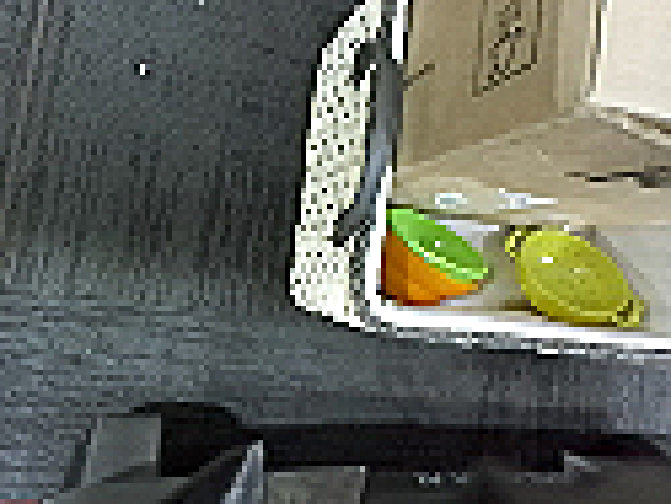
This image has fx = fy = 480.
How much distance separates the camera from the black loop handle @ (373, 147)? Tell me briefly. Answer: The distance from the camera to the black loop handle @ (373, 147) is 12.3 inches.
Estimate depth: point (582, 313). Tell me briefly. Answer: The camera sees point (582, 313) at a depth of 19.4 inches.
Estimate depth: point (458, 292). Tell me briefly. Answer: The camera sees point (458, 292) at a depth of 17.6 inches.
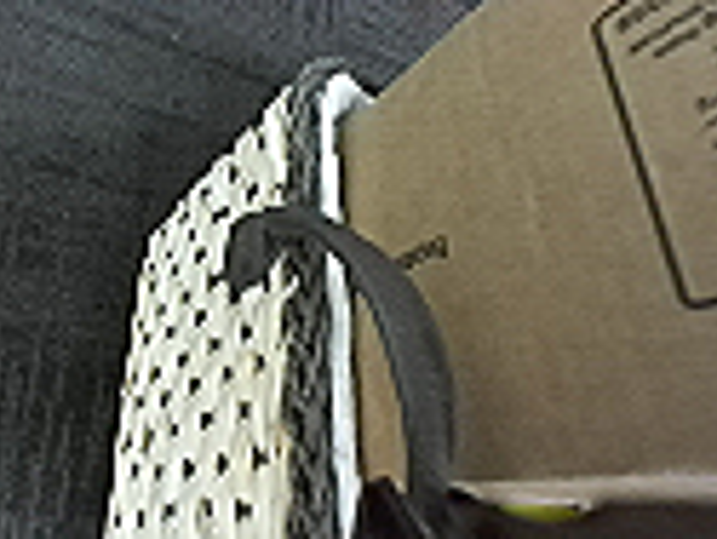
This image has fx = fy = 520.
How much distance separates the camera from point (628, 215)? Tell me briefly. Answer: The distance from the camera to point (628, 215) is 5.1 inches.
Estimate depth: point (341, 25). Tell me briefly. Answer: The camera sees point (341, 25) at a depth of 20.6 inches.
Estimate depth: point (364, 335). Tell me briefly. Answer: The camera sees point (364, 335) at a depth of 7.3 inches.
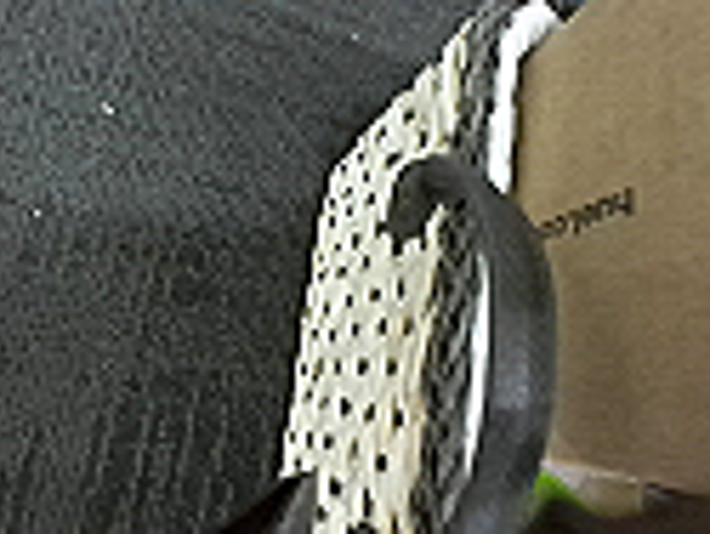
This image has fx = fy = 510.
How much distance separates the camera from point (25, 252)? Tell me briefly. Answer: The distance from the camera to point (25, 252) is 10.5 inches.
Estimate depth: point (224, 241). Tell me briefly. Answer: The camera sees point (224, 241) at a depth of 11.9 inches.
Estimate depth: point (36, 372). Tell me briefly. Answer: The camera sees point (36, 372) at a depth of 10.1 inches.
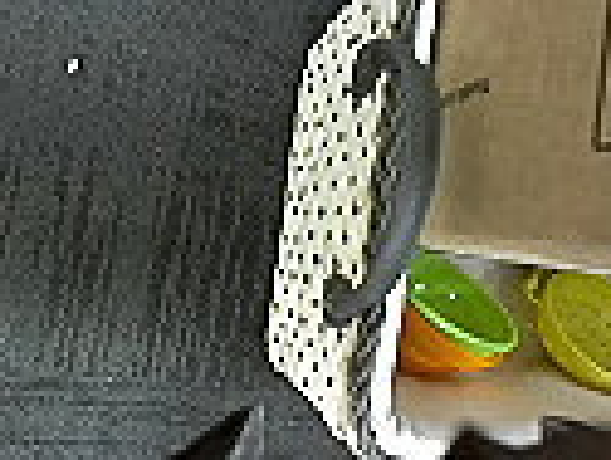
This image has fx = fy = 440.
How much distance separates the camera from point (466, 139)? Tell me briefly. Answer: The distance from the camera to point (466, 139) is 7.7 inches.
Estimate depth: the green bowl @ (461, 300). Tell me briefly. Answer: The camera sees the green bowl @ (461, 300) at a depth of 14.5 inches.
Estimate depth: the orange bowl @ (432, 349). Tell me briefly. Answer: The camera sees the orange bowl @ (432, 349) at a depth of 12.1 inches.
